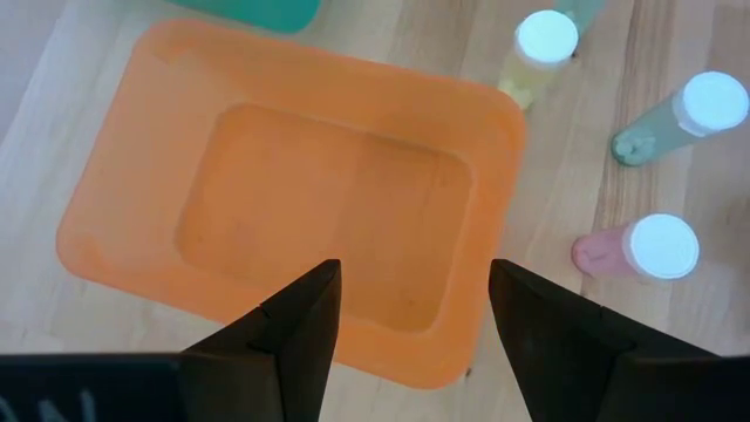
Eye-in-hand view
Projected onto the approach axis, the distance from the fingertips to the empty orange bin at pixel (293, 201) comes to 12.3 cm.
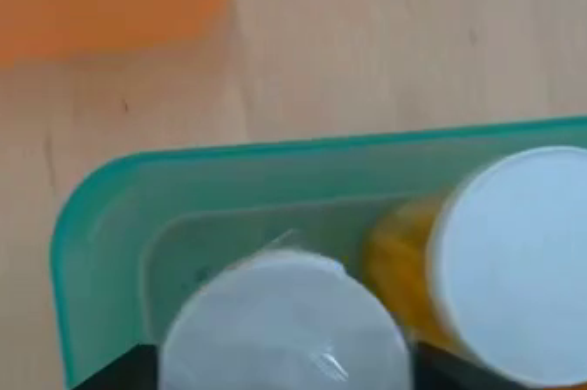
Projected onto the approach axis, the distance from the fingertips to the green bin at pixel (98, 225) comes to 6.6 cm.
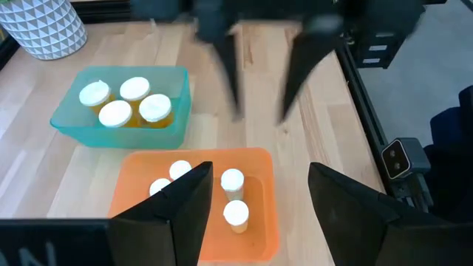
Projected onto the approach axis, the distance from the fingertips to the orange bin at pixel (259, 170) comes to 19.5 cm.
